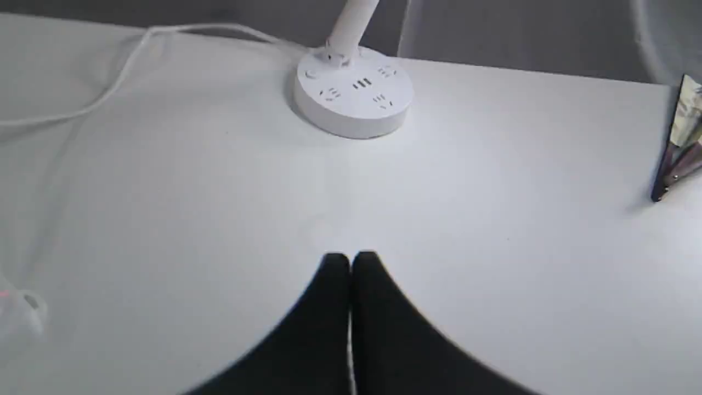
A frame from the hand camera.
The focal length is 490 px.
**How far is it from the surface at 26,203 over to the surface at 671,92 in metres?**
0.865 metres.

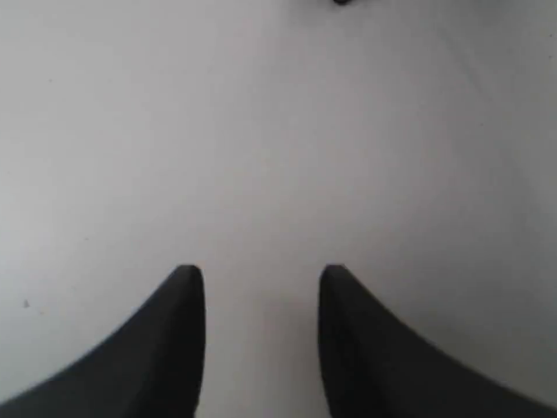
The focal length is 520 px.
**How far is it from the surface at 386,393 over to the surface at 477,200 in metres?**
0.184 metres.

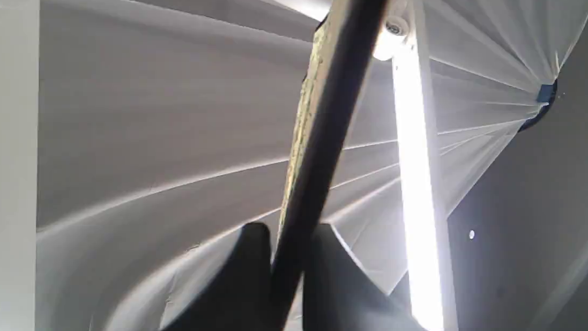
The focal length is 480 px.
**How far is it from the surface at 450,95 over to the surface at 302,31 in metres?**
0.460 metres.

